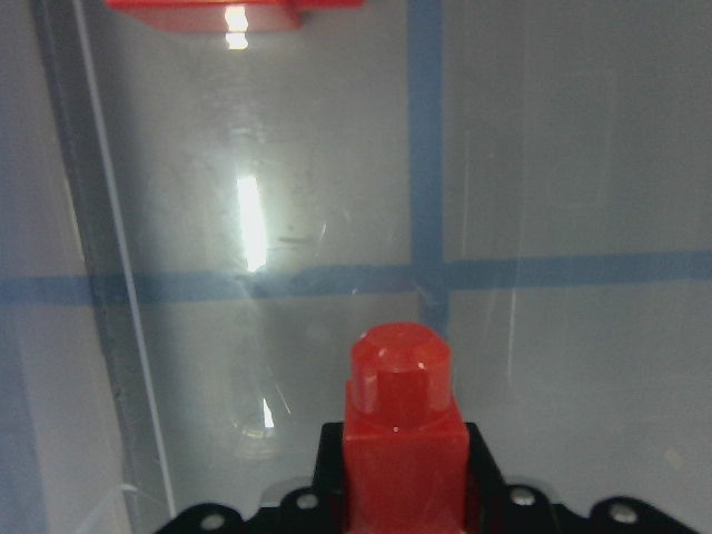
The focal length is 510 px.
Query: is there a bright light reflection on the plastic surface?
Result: Yes, there's a bright glare on the left side of it.
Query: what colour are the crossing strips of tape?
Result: The crossing strips are blue.
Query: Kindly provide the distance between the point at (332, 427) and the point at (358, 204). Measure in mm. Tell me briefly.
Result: Estimated: 70 millimetres.
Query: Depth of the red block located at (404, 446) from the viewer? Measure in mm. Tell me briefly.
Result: About 131 millimetres from the camera.
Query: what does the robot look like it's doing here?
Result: It seems to be handling toy-style blocks over a clear plastic surface.
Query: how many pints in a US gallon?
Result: 8 pints
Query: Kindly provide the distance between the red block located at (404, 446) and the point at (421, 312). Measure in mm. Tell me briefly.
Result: About 56 millimetres, straight-line.
